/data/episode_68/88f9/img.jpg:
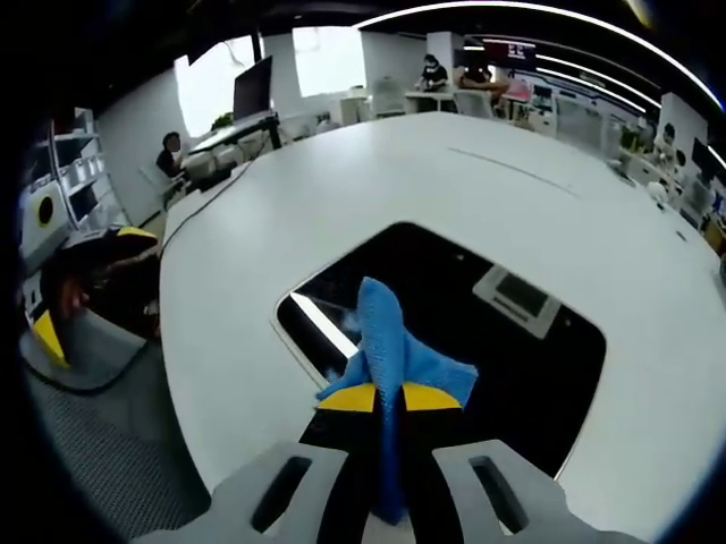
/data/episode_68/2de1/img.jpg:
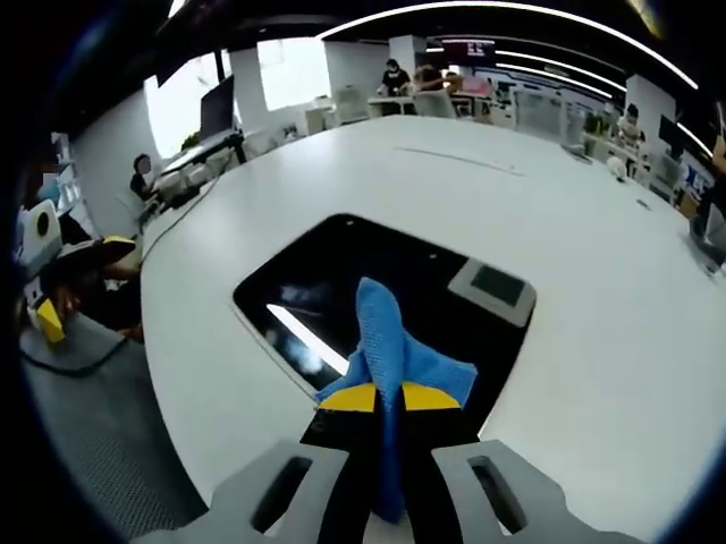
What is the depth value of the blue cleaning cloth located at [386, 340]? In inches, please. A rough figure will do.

around 5 in

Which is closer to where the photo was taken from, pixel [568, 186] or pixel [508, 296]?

pixel [508, 296]

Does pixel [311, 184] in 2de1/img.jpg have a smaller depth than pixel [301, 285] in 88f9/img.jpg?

no

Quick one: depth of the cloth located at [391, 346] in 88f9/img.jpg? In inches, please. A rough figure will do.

around 5 in

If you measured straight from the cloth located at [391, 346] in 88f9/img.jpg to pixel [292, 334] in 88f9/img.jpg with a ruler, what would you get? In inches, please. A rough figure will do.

around 3 in

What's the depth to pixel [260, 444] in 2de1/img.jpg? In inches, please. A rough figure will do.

around 4 in

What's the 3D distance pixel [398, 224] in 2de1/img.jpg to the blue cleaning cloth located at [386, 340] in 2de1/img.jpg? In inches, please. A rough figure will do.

around 6 in

